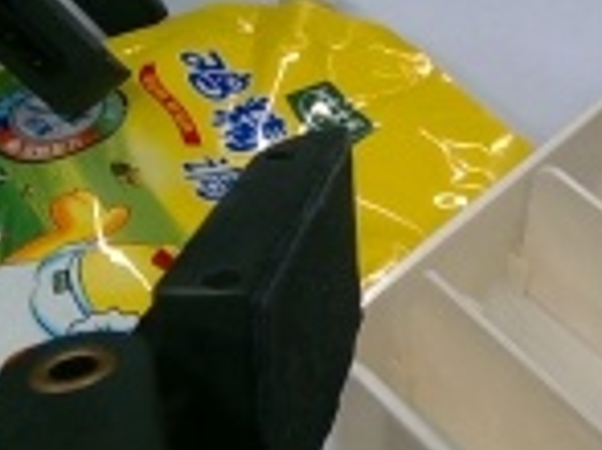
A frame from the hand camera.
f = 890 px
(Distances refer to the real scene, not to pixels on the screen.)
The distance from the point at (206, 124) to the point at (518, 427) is 15.4 cm.
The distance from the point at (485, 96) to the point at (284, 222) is 26.7 cm.
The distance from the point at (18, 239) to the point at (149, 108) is 6.2 cm.
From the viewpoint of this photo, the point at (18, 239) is 27.5 cm away.
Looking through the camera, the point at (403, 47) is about 33.1 cm away.
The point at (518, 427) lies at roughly 21.4 cm from the camera.
